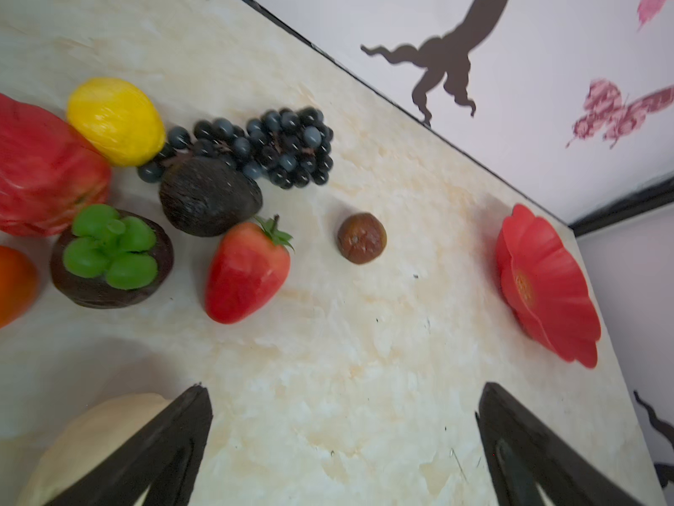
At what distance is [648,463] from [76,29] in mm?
982

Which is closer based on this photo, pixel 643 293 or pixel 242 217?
pixel 242 217

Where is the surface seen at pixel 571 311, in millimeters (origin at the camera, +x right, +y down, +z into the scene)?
(418, 97, 501)

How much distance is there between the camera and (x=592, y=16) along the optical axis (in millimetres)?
398

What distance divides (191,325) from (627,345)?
879 millimetres

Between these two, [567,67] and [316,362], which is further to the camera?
[567,67]

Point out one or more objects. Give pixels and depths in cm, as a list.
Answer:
- cream pear (99, 437): 13.6 cm
- dark green-capped fruit (112, 258): 15.9 cm

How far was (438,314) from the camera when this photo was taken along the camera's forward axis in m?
0.36

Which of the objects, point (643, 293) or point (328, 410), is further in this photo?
point (643, 293)

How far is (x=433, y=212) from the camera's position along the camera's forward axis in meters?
0.43

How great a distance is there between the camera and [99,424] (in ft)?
0.46

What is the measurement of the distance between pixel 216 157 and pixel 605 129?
72.5 centimetres

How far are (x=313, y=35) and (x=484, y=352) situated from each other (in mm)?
507

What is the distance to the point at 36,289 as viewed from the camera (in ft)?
0.57

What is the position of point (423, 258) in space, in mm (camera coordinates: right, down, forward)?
(119, 6, 383)

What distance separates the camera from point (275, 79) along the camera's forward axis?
351 millimetres

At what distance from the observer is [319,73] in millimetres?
401

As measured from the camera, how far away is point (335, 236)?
31.8 cm
